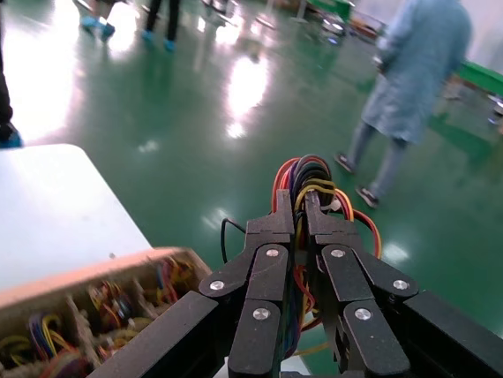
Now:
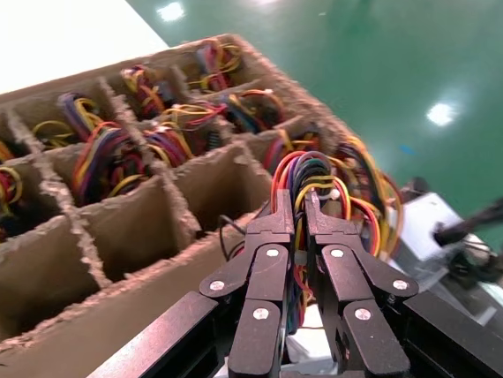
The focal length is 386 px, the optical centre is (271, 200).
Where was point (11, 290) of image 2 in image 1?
out of view
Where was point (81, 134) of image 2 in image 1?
[41, 354]
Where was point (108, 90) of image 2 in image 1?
[72, 307]
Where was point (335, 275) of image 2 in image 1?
on the gripper
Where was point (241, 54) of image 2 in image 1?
[194, 264]
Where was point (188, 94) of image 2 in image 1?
[143, 306]
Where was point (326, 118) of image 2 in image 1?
hidden
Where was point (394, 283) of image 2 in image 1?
on the gripper
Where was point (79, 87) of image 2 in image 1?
[48, 303]
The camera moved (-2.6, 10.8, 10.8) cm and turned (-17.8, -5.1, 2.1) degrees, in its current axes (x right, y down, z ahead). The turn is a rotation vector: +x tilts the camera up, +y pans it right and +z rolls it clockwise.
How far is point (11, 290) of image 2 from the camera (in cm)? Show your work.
In image 1: out of view, so can't triangulate
Depth by eye ≈ 34.6 cm
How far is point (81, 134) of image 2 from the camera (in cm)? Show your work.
In image 1: (41, 354)
Lens distortion: small
Corrected for the turn = (41, 354) rotated by (17.8, 5.1, -2.1) degrees = (102, 230)
Disparity in y = 230 − 134 = 96 px
Pixels from centre = 230 − 200 = 30 px
Depth = (focal length × move down − pixels from centre × move ahead) / disparity = (386 × 10.8 − 30 × 10.8) / 96 = (4168.8 − 324) / 96 = 3844.8 / 96 = 40.1 cm
